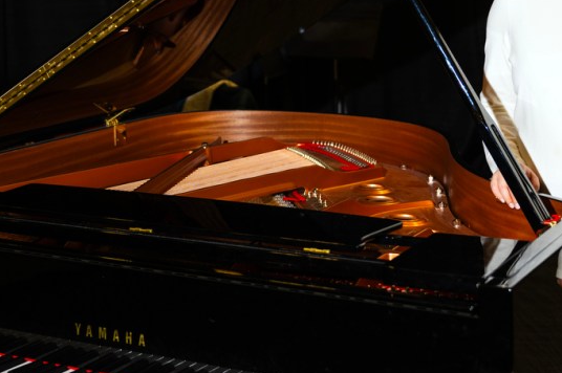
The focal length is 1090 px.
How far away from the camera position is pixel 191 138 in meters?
3.00

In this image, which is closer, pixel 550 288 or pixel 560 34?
pixel 550 288

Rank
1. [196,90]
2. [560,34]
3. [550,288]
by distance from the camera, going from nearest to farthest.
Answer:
[550,288] < [560,34] < [196,90]

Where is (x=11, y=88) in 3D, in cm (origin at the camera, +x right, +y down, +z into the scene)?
(-53, -19, 214)

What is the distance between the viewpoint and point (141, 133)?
9.41 ft

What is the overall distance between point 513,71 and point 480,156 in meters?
2.45

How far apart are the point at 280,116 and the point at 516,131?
3.22ft

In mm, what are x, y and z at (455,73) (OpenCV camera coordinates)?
(312, -201, 1935)

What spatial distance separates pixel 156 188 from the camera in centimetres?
247

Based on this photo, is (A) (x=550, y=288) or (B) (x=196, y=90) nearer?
(A) (x=550, y=288)

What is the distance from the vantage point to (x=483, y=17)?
21.0 ft

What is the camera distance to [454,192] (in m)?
2.39

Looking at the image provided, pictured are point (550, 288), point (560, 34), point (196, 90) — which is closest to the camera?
point (550, 288)

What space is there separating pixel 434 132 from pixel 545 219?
0.90 m

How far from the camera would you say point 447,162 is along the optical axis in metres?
2.52

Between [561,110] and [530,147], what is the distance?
12 centimetres

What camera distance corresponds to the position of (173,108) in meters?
5.17

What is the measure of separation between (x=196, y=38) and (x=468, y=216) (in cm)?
80

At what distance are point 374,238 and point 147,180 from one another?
104 centimetres

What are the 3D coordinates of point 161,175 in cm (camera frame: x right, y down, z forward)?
(-28, -3, 255)

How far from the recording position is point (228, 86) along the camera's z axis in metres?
4.87

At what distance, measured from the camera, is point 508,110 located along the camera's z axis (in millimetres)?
2301
